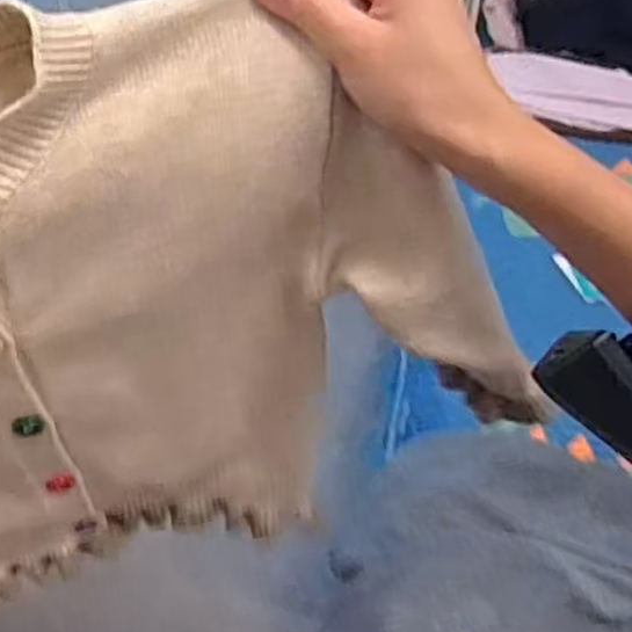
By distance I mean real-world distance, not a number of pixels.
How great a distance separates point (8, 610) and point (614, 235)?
49.38 inches

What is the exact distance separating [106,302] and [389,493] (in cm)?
76.9

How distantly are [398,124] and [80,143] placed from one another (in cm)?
13.1

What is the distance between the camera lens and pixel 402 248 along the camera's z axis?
1.300ft

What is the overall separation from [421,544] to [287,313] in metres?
0.624

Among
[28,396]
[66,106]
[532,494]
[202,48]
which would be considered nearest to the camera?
[66,106]

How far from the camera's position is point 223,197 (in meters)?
0.369

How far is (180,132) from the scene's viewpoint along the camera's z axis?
1.108ft

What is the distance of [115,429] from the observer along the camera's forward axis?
17.70 inches

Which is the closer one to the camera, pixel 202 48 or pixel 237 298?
pixel 202 48

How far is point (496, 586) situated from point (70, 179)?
79.7 centimetres

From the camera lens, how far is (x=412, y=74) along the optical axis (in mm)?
333

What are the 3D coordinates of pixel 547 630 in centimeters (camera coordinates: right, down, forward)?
(23.8, 33.2, 94.1)

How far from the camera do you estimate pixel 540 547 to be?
98.9 centimetres

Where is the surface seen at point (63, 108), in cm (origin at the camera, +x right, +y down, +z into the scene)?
(-9.9, -8.2, 30.8)

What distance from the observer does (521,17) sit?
61.78 inches

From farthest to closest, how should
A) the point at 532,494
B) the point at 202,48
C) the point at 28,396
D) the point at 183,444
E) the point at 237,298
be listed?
the point at 532,494 > the point at 183,444 > the point at 237,298 > the point at 28,396 > the point at 202,48

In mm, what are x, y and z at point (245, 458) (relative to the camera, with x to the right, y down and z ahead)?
(-46, 89, 519)

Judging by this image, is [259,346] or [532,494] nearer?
[259,346]

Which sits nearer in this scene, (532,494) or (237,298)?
(237,298)

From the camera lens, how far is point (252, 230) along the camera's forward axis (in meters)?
0.394

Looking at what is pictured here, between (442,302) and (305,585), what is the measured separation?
1.229 m

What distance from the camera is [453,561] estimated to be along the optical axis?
0.982 meters
